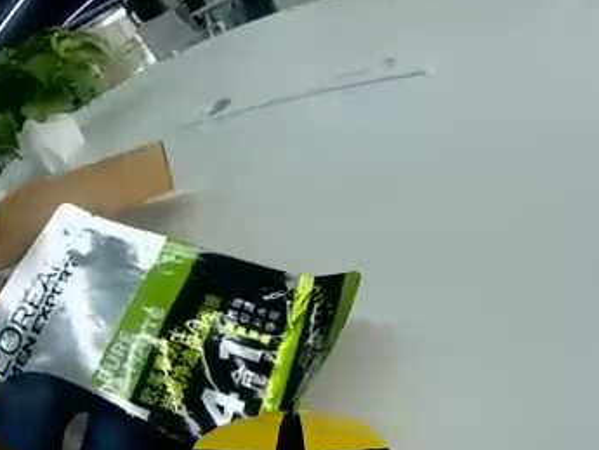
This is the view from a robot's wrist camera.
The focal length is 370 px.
[request] the spot at pixel column 499, row 11 vs the spot at pixel column 584, row 155, which is further away
[reply] The spot at pixel column 499, row 11, I'd say.
[request] Can you tell me whether the spot at pixel column 202, row 9 or the spot at pixel column 558, row 152 is closer to the camera?
[reply] The spot at pixel column 558, row 152 is nearer the lens.
[request] Let me know the depth of the white table at pixel column 565, row 188. Report lengths in cm.
[reply] Somewhere near 15.8 cm.
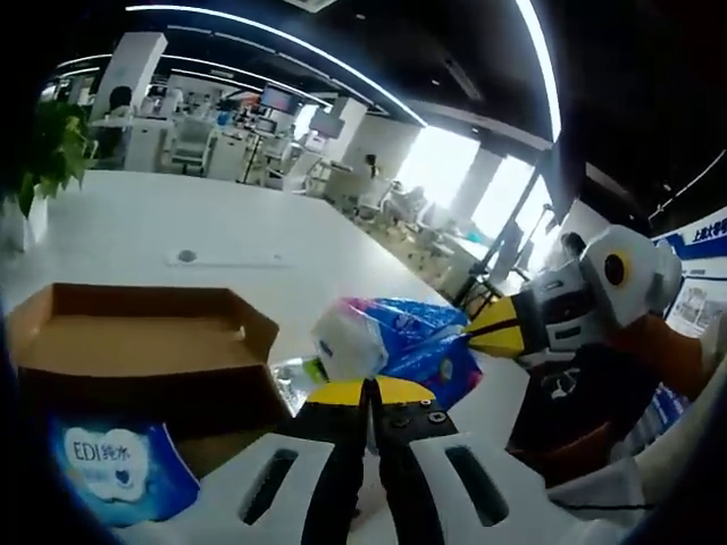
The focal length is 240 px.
[request] the spot at pixel column 410, row 243 vs the spot at pixel column 540, row 118, which is further away
[reply] The spot at pixel column 410, row 243, I'd say.
[request] Can you tell me whether the spot at pixel column 435, row 174 or the spot at pixel column 565, row 343 is closer to the camera?
[reply] The spot at pixel column 565, row 343 is nearer the lens.
[request] Let me know the depth of the spot at pixel column 231, row 170. Report lengths in cm.
[reply] Somewhere near 236.8 cm.
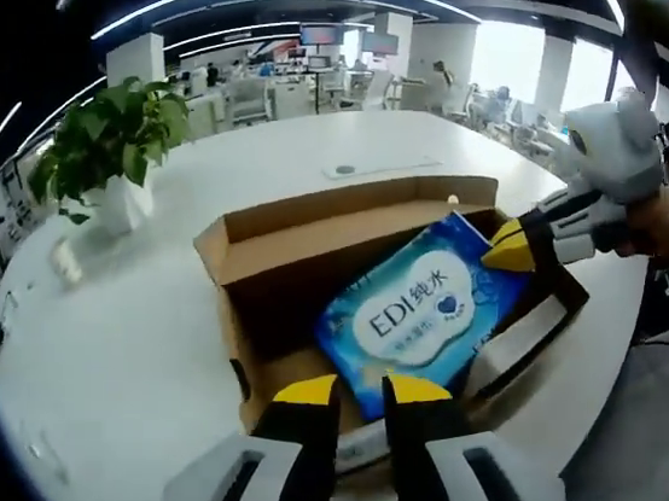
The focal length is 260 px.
[request] the open cardboard shoe box at pixel column 331, row 290 vs the spot at pixel column 182, row 315, which is further away
[reply] The spot at pixel column 182, row 315, I'd say.
[request] Can you tell me whether the spot at pixel column 365, row 130 or the spot at pixel column 379, row 307 is closer to the camera?
[reply] The spot at pixel column 379, row 307 is nearer the lens.
[request] Let me know the depth of the spot at pixel column 360, row 447. Report lengths in cm.
[reply] Somewhere near 13.6 cm.
